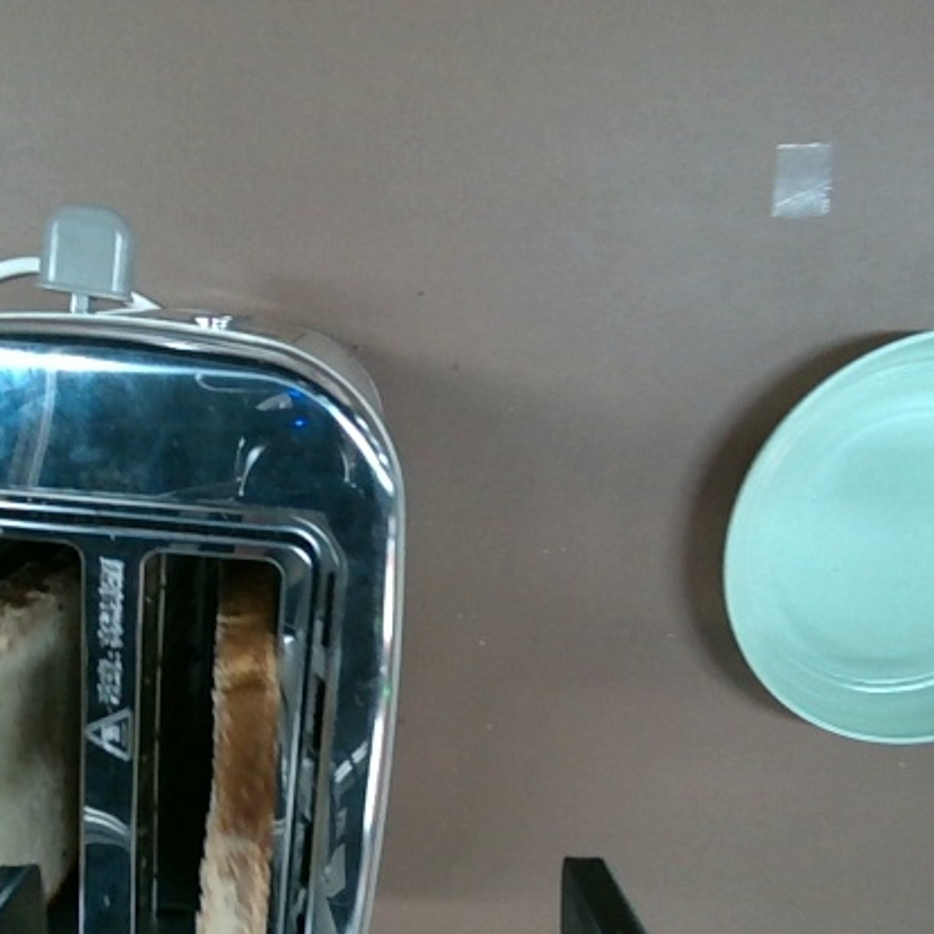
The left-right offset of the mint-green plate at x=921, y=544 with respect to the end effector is 276 mm right.
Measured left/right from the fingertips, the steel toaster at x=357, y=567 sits 9 mm right.
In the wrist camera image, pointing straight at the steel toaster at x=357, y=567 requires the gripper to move up.
